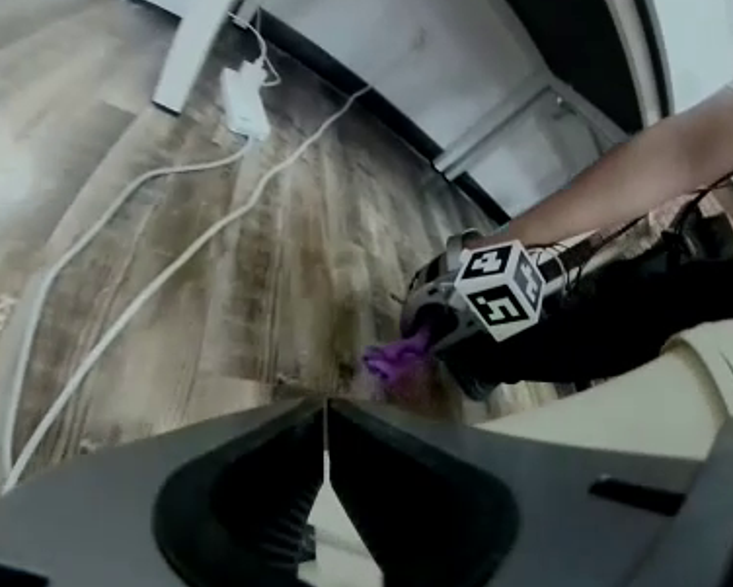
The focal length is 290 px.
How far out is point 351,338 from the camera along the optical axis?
18.60 inches

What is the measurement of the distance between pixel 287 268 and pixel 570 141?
1.577 m

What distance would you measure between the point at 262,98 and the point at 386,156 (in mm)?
516

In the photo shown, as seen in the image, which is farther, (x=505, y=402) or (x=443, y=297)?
(x=505, y=402)

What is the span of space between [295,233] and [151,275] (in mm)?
254

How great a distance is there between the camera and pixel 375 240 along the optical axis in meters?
0.665

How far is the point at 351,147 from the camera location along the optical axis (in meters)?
0.827

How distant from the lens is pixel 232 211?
0.405m

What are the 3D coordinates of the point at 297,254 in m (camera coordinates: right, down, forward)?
(-0.112, -0.063, 0.466)

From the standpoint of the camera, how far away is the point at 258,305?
0.372 m

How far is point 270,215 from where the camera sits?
458 mm

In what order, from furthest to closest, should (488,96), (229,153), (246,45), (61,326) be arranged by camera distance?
(488,96)
(246,45)
(229,153)
(61,326)

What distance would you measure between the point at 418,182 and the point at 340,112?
404 mm

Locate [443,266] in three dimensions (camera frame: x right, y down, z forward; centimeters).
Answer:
(9.7, -3.3, 37.1)

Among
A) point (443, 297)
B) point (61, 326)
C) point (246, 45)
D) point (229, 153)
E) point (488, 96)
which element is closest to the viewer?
point (61, 326)

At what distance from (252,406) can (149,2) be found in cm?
100.5

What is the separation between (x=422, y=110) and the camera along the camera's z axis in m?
1.178

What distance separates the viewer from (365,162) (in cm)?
84.0

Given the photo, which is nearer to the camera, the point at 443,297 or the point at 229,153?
the point at 443,297

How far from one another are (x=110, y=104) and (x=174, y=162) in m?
0.157

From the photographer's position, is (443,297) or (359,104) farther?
(359,104)

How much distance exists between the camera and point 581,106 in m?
0.925

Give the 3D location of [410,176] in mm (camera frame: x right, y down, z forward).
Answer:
(174, -439, 1070)
